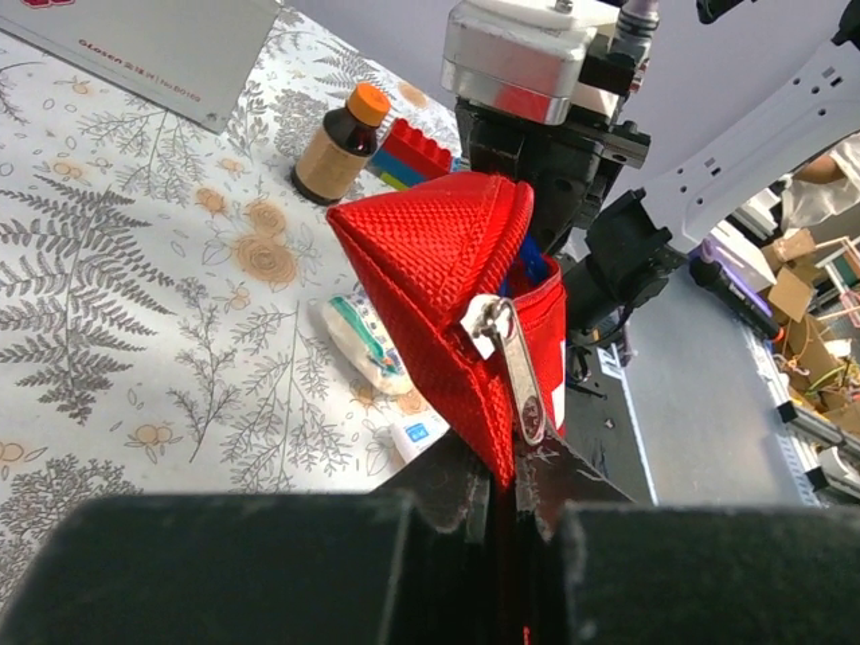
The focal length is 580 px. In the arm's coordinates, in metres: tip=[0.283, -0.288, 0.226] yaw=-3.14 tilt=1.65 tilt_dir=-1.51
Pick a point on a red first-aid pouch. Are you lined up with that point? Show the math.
Red first-aid pouch: at (432, 235)
Where the gripper would land if it went straight down: (229, 629)
Error right in the picture ≈ -0.047 m (as if seen from straight overhead; perspective puts the point's pixel right of the landing spot)
Error up in the picture ≈ -0.020 m (as if seen from straight overhead; perspective puts the point's pixel above the landing spot)
Picture right, in the arm's axes = (cos(yaw), sin(yaw)) = (cos(-3.14), sin(-3.14)) = (-1.000, -0.002)
Picture up, in the arm's axes = (-sin(yaw), cos(yaw)) = (0.002, -1.000)
Move = error right · picture right + error up · picture up = -0.047 · (-1.000, -0.002) + (-0.020) · (0.002, -1.000) = (0.047, 0.020) m
Goal = tip + move = (0.283, -0.288) + (0.047, 0.020) = (0.330, -0.268) m
Length of the move = √(0.047² + 0.020²) = 0.051 m
Lined up (within 0.02 m)? 0.051 ≥ 0.02, so no
